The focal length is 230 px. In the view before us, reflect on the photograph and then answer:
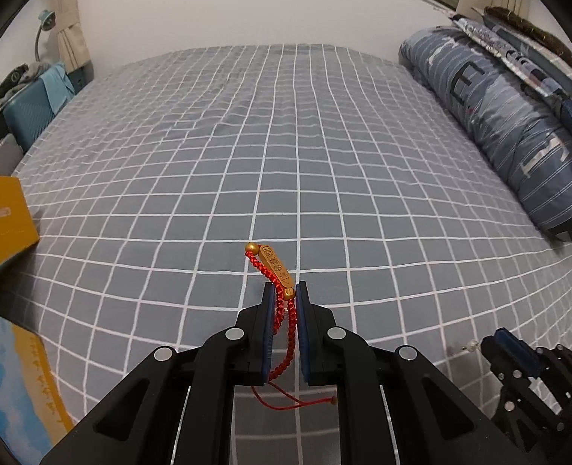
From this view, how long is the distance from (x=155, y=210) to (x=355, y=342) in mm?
266

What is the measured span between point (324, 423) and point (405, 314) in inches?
4.81

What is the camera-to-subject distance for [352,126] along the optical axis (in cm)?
41.4

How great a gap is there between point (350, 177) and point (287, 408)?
11.23 inches

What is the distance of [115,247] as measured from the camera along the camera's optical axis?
0.212 meters

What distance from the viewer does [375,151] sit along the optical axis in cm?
36.4

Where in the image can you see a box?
[6,218]

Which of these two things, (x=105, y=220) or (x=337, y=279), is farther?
(x=105, y=220)

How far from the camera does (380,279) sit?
21.0cm

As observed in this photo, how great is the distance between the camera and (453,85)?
43.7cm

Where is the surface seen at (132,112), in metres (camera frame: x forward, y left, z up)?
(0.437, 0.392, 0.309)

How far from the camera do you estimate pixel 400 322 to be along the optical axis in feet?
0.597

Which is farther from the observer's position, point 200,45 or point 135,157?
point 200,45

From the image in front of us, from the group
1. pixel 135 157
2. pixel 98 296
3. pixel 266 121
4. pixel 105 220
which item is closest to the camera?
pixel 98 296

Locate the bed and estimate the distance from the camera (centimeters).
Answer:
(286, 158), 32.6 centimeters

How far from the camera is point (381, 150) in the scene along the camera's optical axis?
366mm

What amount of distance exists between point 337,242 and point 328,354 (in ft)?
0.579

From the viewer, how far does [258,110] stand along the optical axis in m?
0.421

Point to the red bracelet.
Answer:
(280,290)

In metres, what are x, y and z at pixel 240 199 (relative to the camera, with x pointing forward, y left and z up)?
(0.268, 0.054, 0.039)

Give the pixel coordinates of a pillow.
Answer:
(511,132)
